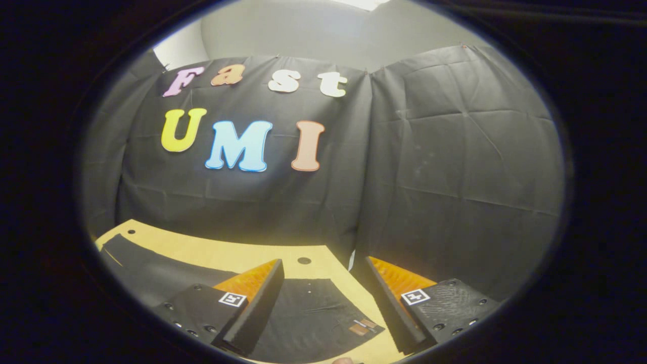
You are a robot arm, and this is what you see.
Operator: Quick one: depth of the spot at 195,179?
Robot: ~50.2 centimetres
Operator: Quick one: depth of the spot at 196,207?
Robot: ~50.7 centimetres
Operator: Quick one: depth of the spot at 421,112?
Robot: ~45.1 centimetres
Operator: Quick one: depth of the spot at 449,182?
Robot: ~39.5 centimetres
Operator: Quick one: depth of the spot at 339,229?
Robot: ~69.9 centimetres
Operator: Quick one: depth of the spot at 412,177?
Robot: ~51.4 centimetres
